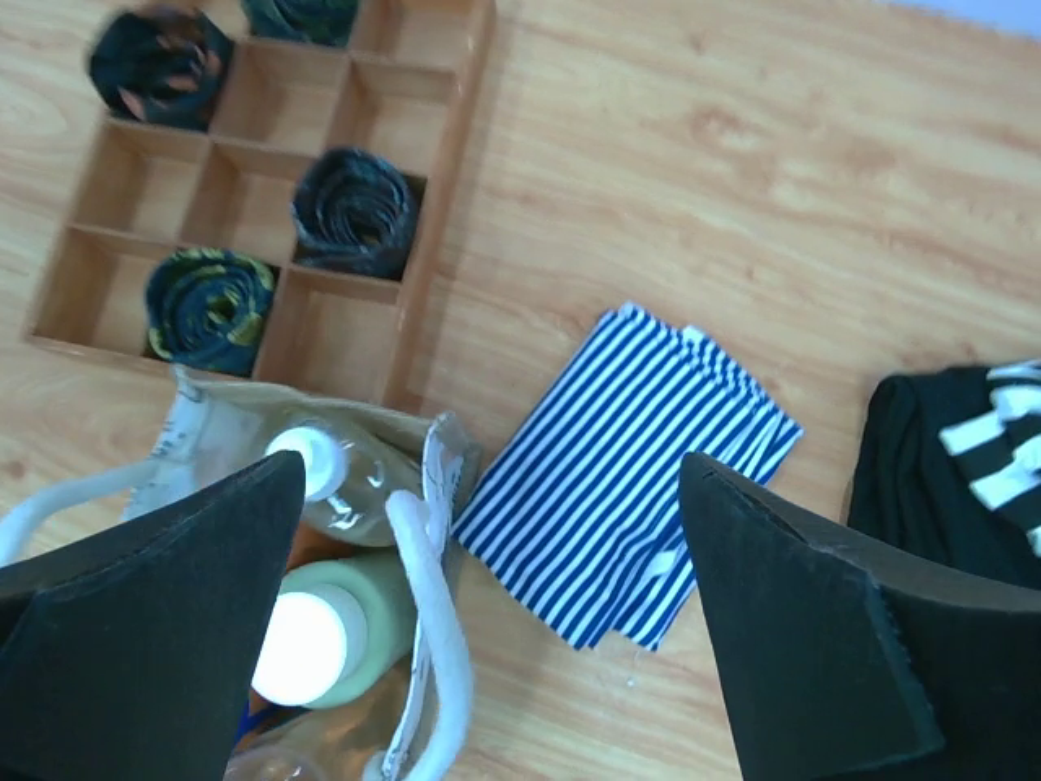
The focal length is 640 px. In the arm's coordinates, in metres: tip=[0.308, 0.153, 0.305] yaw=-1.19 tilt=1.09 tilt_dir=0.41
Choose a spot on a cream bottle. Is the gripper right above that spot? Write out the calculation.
Cream bottle: at (309, 643)
Spot straight below the gripper: (526, 510)
Offset right in the image ≈ -0.090 m
Offset up in the image ≈ -0.063 m
Image right, in the arm's axes = (cos(yaw), sin(yaw)) = (cos(-1.19), sin(-1.19)) = (0.372, -0.928)
Image up, in the arm's axes = (-sin(yaw), cos(yaw)) = (0.928, 0.372)
Move = offset right * image right + offset up * image up = -0.090 * (0.372, -0.928) + (-0.063) * (0.928, 0.372) = (-0.092, 0.060) m
Goal = tip + move = (0.308, 0.153) + (-0.092, 0.060) = (0.216, 0.213) m
Length of the move = sqrt((-0.092)^2 + 0.060^2) = 0.110 m
Lined up (within 0.02 m)? 0.110 >= 0.02, so no
